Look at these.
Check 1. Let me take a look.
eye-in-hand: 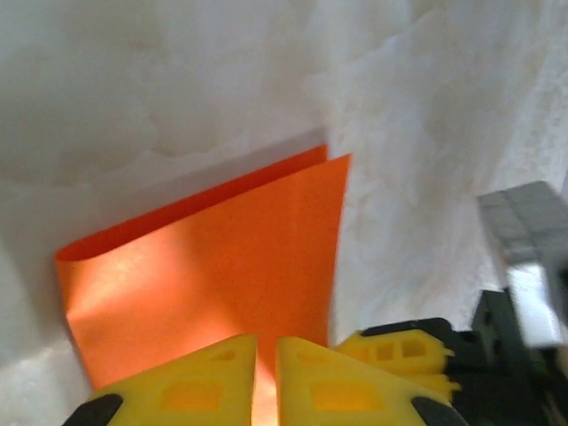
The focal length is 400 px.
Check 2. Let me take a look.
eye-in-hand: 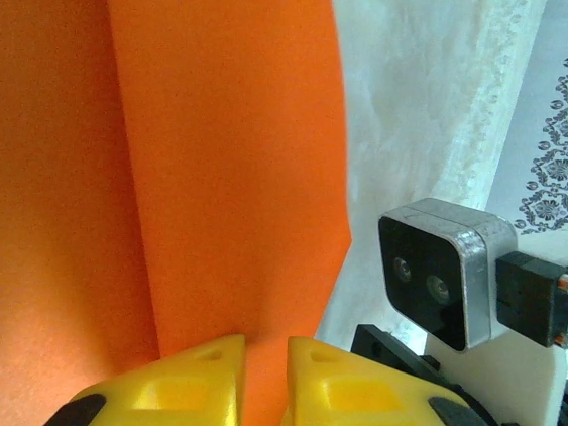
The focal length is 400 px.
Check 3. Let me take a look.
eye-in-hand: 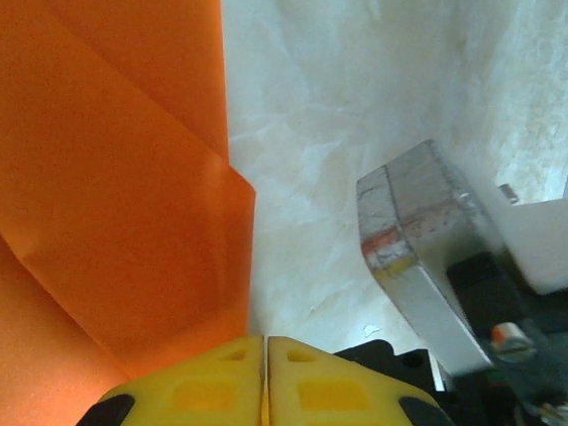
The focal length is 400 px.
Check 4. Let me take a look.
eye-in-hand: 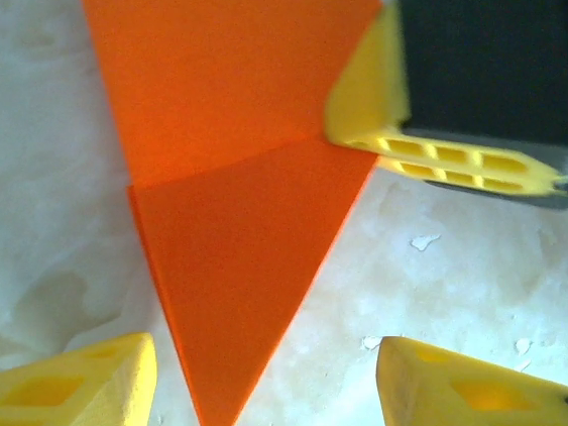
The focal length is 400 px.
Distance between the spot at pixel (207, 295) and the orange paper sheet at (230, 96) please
about 6.8 centimeters
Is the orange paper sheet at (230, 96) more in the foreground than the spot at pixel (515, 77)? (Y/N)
N
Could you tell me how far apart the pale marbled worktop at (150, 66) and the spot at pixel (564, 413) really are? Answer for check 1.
about 16.7 centimeters
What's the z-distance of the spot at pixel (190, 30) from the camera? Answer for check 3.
about 9.5 centimeters
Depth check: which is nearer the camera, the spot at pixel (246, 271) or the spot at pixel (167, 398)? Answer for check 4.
the spot at pixel (246, 271)
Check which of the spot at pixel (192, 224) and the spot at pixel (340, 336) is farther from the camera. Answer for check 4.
the spot at pixel (340, 336)
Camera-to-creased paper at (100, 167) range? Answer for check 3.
about 8.0 centimeters
